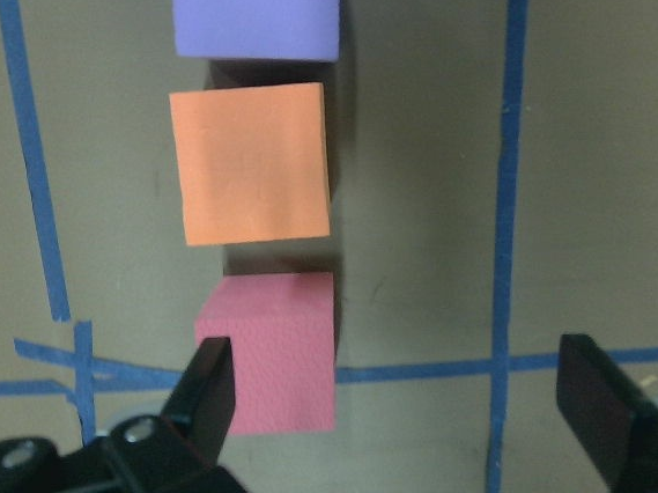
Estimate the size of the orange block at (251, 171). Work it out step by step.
Real size ≈ 6.0 cm
Opposite edges: (245, 89), (256, 240)
Apparent size = √((256 - 245)² + (240 - 89)²) = 151 px
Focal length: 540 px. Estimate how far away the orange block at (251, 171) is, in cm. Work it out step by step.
Distance from the camera = focal length · real size / apparent size = 540 · 6.0 / 151 = 21.5 cm
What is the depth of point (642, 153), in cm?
28.1
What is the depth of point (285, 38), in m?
0.20
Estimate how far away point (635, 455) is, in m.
0.08
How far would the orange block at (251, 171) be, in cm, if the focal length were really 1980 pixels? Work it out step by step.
Distance from the camera = focal length · real size / apparent size = 1980 · 6.0 / 151 = 78.7 cm
